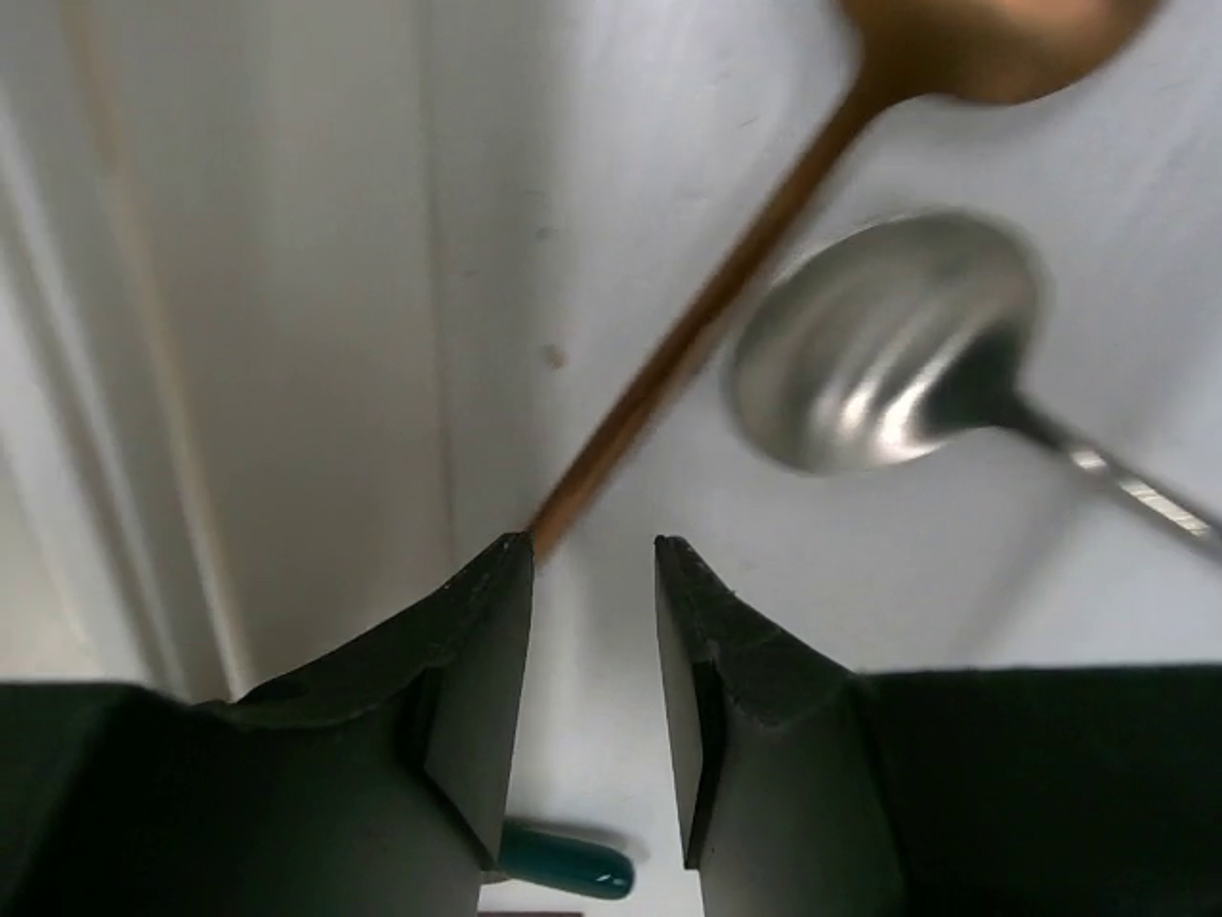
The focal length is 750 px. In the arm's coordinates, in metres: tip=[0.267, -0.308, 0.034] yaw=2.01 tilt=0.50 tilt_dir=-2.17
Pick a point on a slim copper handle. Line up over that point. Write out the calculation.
Slim copper handle: at (694, 335)
Where the gripper would land: (612, 506)
Gap right in the picture ≈ 0.018 m
Gap up in the picture ≈ 0.040 m
Picture right, in the arm's axes = (cos(yaw), sin(yaw)) = (cos(2.01), sin(2.01)) = (-0.425, 0.905)
Picture up, in the arm's axes = (-sin(yaw), cos(yaw)) = (-0.905, -0.425)
Move = gap right × picture right + gap up × picture up = 0.018 × (-0.425, 0.905) + 0.040 × (-0.905, -0.425) = (-0.044, -0.001) m
Target = tip + move = (0.267, -0.308) + (-0.044, -0.001) = (0.223, -0.309) m
Length of the move = √((-0.044)² + (-0.001)²) = 0.044 m
Lined up to begin with (within 0.02 m)? 0.044 ≥ 0.02, so no
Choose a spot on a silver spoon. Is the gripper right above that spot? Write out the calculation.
Silver spoon: at (884, 352)
Where the gripper would land: (612, 506)
Gap right in the picture ≈ 0.053 m
Gap up in the picture ≈ 0.039 m
Picture right, in the arm's axes = (cos(yaw), sin(yaw)) = (cos(2.01), sin(2.01)) = (-0.425, 0.905)
Picture up, in the arm's axes = (-sin(yaw), cos(yaw)) = (-0.905, -0.425)
Move = gap right × picture right + gap up × picture up = 0.053 × (-0.425, 0.905) + 0.039 × (-0.905, -0.425) = (-0.058, 0.031) m
Target = tip + move = (0.267, -0.308) + (-0.058, 0.031) = (0.209, -0.277) m
Length of the move = √((-0.058)² + 0.031²) = 0.066 m
Lined up (within 0.02 m)? 0.066 ≥ 0.02, so no
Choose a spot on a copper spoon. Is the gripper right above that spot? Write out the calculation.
Copper spoon: at (995, 52)
Where the gripper would land: (612, 506)
Gap right in the picture ≈ 0.061 m
Gap up in the picture ≈ 0.086 m
Picture right, in the arm's axes = (cos(yaw), sin(yaw)) = (cos(2.01), sin(2.01)) = (-0.425, 0.905)
Picture up, in the arm's axes = (-sin(yaw), cos(yaw)) = (-0.905, -0.425)
Move = gap right × picture right + gap up × picture up = 0.061 × (-0.425, 0.905) + 0.086 × (-0.905, -0.425) = (-0.104, 0.019) m
Target = tip + move = (0.267, -0.308) + (-0.104, 0.019) = (0.163, -0.289) m
Length of the move = √((-0.104)² + 0.019²) = 0.106 m
Lined up (within 0.02 m)? 0.106 ≥ 0.02, so no
